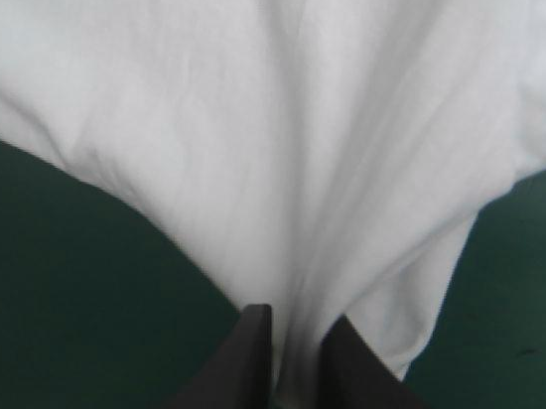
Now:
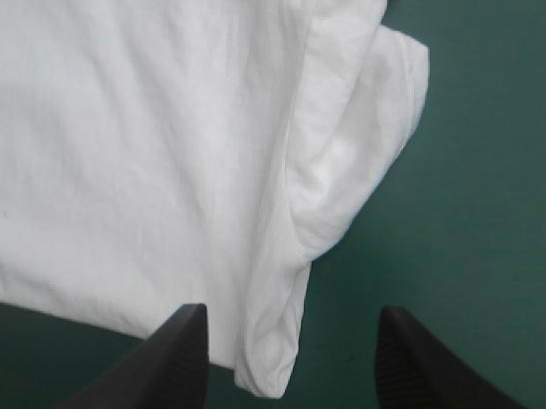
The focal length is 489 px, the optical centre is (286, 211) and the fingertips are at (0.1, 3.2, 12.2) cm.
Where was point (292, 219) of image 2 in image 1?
[520, 93]
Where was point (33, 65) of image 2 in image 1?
out of view
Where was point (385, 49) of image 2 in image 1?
out of view
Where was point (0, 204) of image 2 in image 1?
out of view
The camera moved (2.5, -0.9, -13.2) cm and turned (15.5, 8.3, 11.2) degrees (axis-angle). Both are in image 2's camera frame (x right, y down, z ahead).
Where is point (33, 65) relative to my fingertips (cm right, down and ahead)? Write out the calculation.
Same point in image 1: out of view, so can't triangulate
Depth ≈ 29.3 cm
Right of the camera ≈ -15.0 cm
Down from the camera ≈ -8.7 cm
From the fingertips = (right, down, depth) − fingertips = (-15.0, -8.7, 29.3) − (0.1, 3.2, 12.2) = (-15.1, -11.9, 17.1) cm
Would closing now pinch that exact spot? no
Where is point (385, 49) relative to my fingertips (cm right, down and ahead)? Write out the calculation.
Same point in image 1: out of view, so can't triangulate
Depth ≈ 26.4 cm
Right of the camera = (x − centre x) × depth / focal length = (385 − 286) × 26.4 / 489 = 5.3 cm
Down from the camera = (y − centre y) × depth / focal length = (49 − 211) × 26.4 / 489 = -8.7 cm
From the fingertips = (right, down, depth) − fingertips = (5.3, -8.7, 26.4) − (0.1, 3.2, 12.2) = (5.2, -11.9, 14.2) cm
Would closing now pinch that exact spot? no
